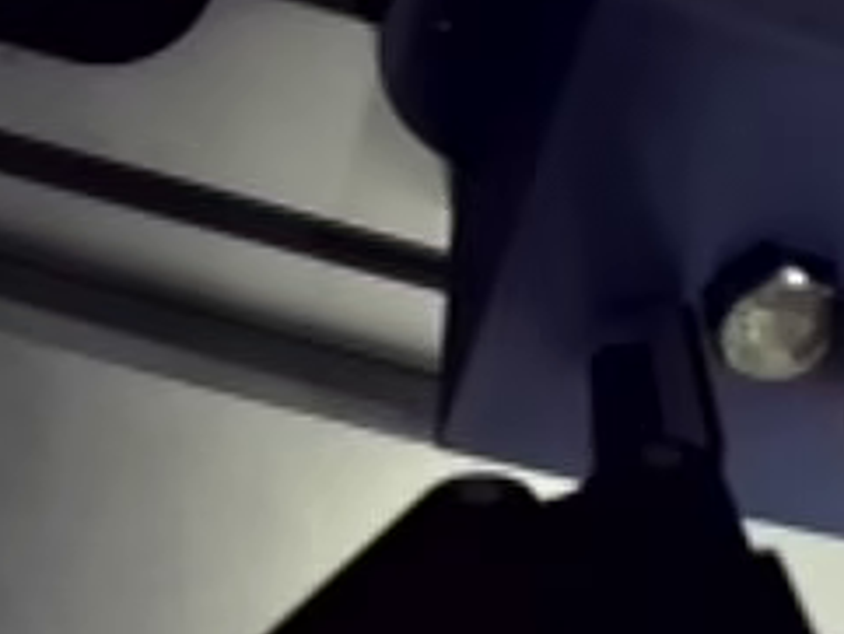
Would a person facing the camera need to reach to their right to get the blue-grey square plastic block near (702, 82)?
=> no
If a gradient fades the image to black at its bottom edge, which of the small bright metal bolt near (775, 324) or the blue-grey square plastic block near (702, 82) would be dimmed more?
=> the small bright metal bolt
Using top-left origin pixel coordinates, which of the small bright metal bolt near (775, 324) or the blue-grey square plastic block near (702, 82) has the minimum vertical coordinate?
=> the blue-grey square plastic block
